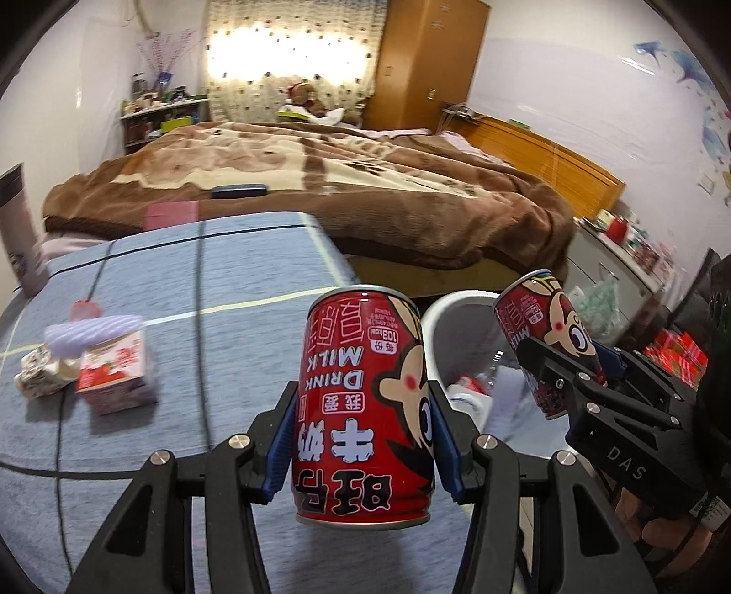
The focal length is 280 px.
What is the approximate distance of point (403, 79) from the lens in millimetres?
1499

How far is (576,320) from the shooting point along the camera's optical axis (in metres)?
0.13

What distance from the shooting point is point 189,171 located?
0.63 meters

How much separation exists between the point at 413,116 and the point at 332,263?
1.95 m

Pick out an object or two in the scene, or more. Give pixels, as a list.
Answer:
- small pink-and-white drink carton (116, 372)
- crumpled printed wrapper (38, 377)

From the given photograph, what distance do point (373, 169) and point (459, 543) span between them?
3.163ft

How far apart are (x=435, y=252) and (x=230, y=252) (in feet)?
1.66

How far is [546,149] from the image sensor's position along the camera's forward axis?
1096 millimetres

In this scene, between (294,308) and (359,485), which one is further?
(294,308)

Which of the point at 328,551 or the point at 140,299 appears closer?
the point at 328,551

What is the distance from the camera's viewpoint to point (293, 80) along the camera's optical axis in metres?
1.77

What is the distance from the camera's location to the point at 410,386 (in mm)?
89

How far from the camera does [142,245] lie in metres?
0.31

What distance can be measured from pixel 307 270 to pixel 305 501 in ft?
0.91

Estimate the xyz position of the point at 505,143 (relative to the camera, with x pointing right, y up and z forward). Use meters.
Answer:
(0.892, 1.075, 1.346)

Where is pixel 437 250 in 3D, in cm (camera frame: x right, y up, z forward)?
(19.1, 16.4, 68.1)

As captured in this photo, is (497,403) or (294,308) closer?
(294,308)

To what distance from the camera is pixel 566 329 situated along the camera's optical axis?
129 mm
